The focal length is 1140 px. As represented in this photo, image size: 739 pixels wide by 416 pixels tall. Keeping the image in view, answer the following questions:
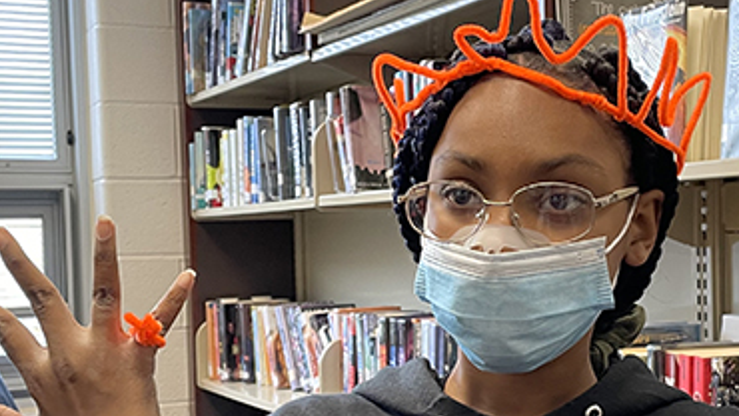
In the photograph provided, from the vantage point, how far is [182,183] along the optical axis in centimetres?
365

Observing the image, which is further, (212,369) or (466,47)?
(212,369)

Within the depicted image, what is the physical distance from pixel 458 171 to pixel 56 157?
3076mm

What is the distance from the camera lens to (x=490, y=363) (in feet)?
3.25

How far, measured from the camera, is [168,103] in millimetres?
3662

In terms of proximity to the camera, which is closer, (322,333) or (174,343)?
(322,333)

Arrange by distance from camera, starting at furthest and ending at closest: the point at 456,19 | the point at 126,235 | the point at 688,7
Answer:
1. the point at 126,235
2. the point at 456,19
3. the point at 688,7

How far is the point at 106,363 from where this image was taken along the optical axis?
0.83 metres

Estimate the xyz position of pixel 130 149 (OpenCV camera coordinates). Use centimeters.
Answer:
(-73, -18, 360)

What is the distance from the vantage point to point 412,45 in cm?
246

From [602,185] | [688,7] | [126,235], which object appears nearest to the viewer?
[602,185]

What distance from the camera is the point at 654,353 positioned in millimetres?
1659

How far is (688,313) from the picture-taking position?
1.94 m

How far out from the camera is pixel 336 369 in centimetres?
283

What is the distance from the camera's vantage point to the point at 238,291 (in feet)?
12.0

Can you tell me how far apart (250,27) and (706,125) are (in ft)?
5.94

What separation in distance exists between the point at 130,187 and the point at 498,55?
2.69 meters

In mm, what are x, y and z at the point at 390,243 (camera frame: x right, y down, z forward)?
(58, 94, 3045)

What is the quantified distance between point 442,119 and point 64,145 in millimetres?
3020

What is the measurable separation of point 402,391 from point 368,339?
5.39 ft

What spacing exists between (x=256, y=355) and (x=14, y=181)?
3.42 feet

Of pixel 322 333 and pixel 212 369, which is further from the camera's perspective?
pixel 212 369

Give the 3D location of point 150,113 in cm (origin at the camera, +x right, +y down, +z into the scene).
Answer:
(-67, -29, 363)
